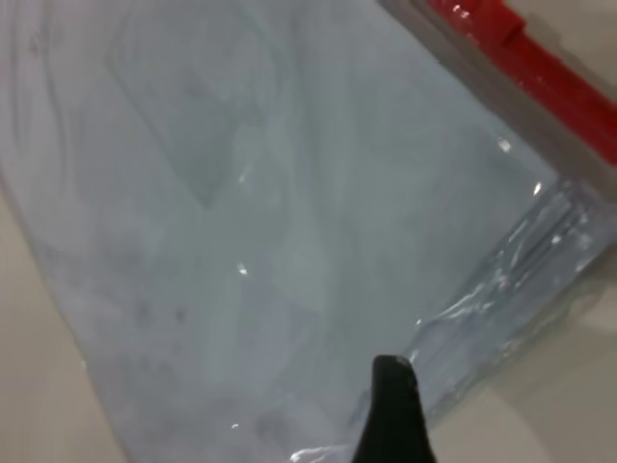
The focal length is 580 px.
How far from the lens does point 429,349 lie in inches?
6.82

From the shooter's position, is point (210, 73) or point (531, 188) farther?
point (210, 73)

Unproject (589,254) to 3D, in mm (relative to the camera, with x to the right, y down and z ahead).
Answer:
(70, 4, 145)

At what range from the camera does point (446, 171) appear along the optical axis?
167 mm

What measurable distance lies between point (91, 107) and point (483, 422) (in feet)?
0.72

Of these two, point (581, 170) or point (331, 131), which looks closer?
point (581, 170)

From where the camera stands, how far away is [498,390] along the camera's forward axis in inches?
6.34

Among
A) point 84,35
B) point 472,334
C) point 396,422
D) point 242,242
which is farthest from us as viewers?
point 84,35

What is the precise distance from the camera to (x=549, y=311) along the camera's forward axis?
0.498ft

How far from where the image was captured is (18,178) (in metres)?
0.33

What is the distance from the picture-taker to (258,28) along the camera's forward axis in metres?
0.21

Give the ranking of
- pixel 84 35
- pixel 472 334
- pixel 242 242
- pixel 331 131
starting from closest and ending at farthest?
pixel 472 334, pixel 331 131, pixel 242 242, pixel 84 35

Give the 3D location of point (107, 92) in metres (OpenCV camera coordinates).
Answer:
(-0.089, -0.066, 0.268)

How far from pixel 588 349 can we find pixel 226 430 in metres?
0.14

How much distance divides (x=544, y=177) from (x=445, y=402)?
70 mm

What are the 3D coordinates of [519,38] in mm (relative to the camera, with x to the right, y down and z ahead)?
(55, -51, 151)

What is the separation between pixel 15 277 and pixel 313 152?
0.22m

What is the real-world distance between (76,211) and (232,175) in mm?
111

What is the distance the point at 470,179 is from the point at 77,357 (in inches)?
8.83

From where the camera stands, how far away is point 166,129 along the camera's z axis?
0.800ft

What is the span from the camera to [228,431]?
23.0 centimetres

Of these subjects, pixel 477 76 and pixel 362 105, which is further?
pixel 362 105

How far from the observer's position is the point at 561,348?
15.0 cm
